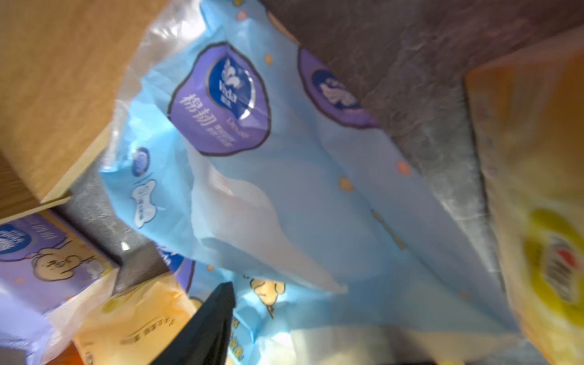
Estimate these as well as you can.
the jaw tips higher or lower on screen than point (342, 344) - higher
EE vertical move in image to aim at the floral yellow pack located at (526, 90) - up
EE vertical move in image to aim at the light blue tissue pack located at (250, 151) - up
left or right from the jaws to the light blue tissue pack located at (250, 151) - left
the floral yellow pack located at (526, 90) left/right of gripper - right
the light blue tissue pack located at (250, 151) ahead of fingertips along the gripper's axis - 1.1 centimeters
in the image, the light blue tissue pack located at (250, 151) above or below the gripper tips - above
